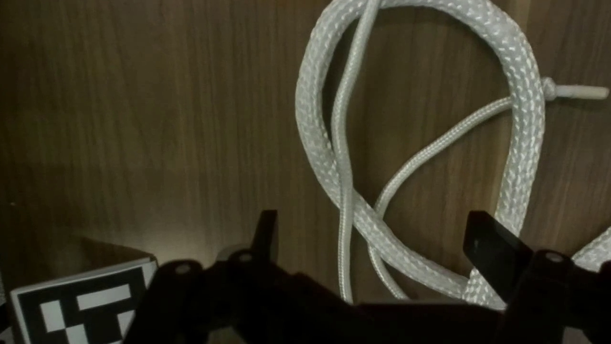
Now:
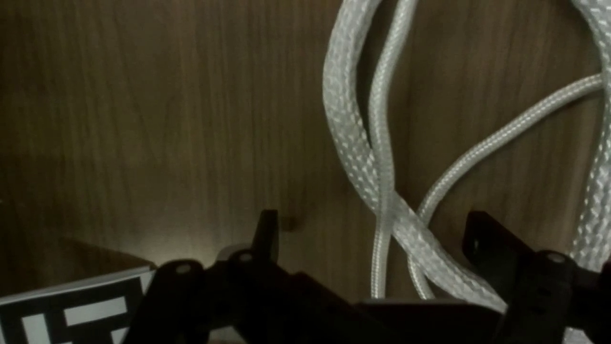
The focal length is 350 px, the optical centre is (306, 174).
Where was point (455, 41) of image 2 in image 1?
[400, 69]
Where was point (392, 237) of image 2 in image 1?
[353, 227]
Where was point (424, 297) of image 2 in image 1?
[381, 276]
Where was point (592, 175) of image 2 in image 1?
[504, 174]
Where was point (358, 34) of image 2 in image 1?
[323, 64]
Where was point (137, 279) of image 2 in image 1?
[139, 269]
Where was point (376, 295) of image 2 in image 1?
[342, 275]
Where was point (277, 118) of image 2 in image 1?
[258, 131]
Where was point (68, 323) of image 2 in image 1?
[80, 307]
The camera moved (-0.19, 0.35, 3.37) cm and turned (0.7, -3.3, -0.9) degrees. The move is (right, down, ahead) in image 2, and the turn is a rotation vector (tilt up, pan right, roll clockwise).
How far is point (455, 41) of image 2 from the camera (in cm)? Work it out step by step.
Match in image 1: (400, 69)
Lens distortion: small
Without the rotation = (400, 69) rotated by (-0.7, 3.3, 0.9) degrees = (423, 74)
Parallax in y = 74 - 41 = 33 px
Pixels from centre = 74 - 174 = -100 px
Depth = (focal length × move down - pixels from centre × move ahead) / parallax = (350 × 0.35 - (-100) × 3.37) / 33 = (122.5 - (-337)) / 33 = 459.5 / 33 = 13.9 cm
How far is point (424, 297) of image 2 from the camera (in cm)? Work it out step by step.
Match in image 1: (381, 276)
Lens distortion: small
Without the rotation = (381, 276) rotated by (-0.7, 3.3, 0.9) degrees = (401, 283)
Parallax in x = 401 - 424 = -23 px
Pixels from centre = 401 - 306 = 95 px
Depth = (focal length × move right - pixels from centre × move ahead) / parallax = (350 × (-0.19) - 95 × 3.37) / (-23) = (-66.5 - 320.15) / (-23) = -386.65 / (-23) = 16.8 cm
